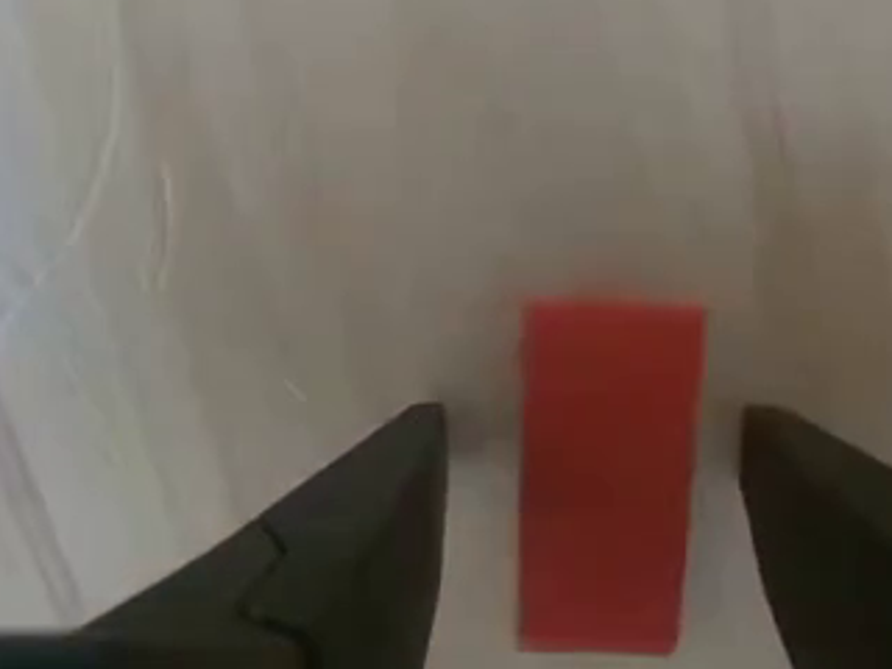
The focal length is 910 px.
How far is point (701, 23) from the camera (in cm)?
9.8
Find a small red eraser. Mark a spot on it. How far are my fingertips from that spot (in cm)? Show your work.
Where the fingertips would meet: at (615, 452), depth ≈ 10.9 cm
Small red eraser: at (611, 469), depth ≈ 10.9 cm
Ahead = object depth - fingertip depth = 10.9 - 10.9 = 0.0 cm
Right of the fingertips ≈ 0.0 cm
Down from the fingertips ≈ 0.2 cm
Straight-line distance = √(ahead² + right² + down²) = √(0.0² + 0.0² + 0.2²) = 0.2 cm
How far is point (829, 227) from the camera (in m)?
0.10
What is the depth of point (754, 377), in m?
0.11
